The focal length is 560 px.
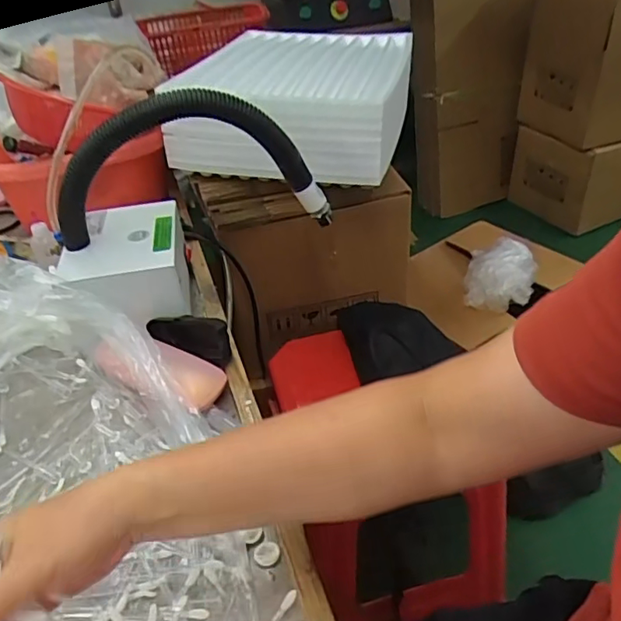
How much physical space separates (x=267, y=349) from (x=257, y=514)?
0.631m

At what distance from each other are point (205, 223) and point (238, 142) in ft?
0.454

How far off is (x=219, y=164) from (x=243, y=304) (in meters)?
0.232

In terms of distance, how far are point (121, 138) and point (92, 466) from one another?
12.74 inches

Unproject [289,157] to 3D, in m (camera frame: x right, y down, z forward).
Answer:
(-0.024, -0.169, 0.616)

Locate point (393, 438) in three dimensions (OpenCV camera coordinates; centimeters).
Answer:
(5.4, 8.3, 36.2)

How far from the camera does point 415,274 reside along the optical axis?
1.375 metres

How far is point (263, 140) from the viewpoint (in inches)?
23.41

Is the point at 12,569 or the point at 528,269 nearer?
the point at 12,569

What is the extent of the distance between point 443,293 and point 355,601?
30.84 inches

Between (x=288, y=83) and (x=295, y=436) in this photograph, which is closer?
(x=295, y=436)

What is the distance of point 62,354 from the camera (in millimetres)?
616

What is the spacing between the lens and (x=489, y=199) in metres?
2.236

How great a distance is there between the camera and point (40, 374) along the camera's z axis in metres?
0.608

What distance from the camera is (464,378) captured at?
0.358m

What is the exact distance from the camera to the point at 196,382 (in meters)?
0.548

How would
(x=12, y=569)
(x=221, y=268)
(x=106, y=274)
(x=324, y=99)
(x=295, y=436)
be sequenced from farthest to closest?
(x=221, y=268) → (x=324, y=99) → (x=106, y=274) → (x=295, y=436) → (x=12, y=569)

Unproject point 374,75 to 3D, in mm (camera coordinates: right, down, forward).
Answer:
(85, -312, 739)

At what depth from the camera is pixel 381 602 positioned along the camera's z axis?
0.843 m

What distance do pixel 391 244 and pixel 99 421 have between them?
57.6 cm

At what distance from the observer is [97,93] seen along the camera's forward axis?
77.8cm

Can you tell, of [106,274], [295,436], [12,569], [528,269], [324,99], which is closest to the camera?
[12,569]

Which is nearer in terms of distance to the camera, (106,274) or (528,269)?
(106,274)
